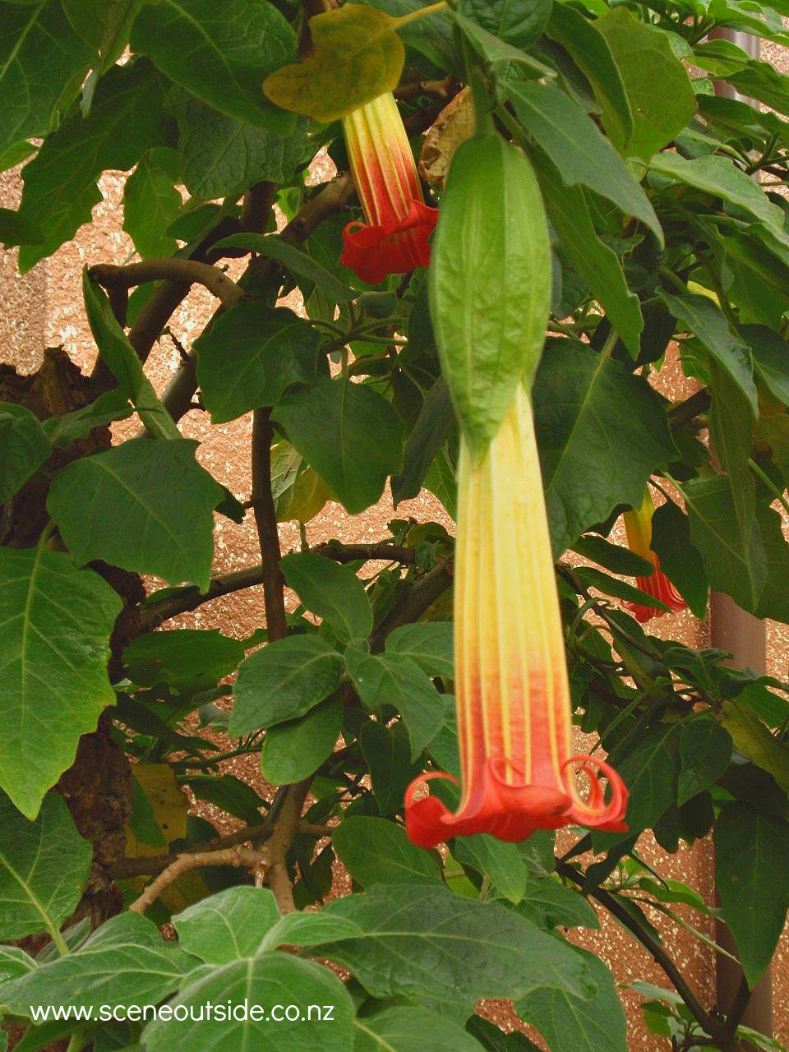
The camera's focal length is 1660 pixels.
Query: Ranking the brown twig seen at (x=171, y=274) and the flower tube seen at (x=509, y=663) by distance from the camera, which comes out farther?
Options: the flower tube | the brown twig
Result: the brown twig
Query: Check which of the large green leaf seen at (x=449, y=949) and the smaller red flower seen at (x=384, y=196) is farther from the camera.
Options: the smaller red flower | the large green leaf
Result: the smaller red flower
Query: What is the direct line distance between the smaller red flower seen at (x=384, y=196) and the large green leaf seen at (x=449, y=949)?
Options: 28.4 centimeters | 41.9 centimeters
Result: 28.4 centimeters
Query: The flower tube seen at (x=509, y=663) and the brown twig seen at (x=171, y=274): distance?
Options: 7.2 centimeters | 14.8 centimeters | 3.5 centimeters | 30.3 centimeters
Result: 30.3 centimeters
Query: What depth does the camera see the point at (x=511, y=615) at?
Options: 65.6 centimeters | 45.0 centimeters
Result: 45.0 centimeters
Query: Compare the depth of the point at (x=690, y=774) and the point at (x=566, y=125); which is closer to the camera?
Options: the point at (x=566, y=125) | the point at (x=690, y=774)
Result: the point at (x=566, y=125)
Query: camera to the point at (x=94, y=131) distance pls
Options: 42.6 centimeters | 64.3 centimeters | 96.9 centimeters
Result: 64.3 centimeters
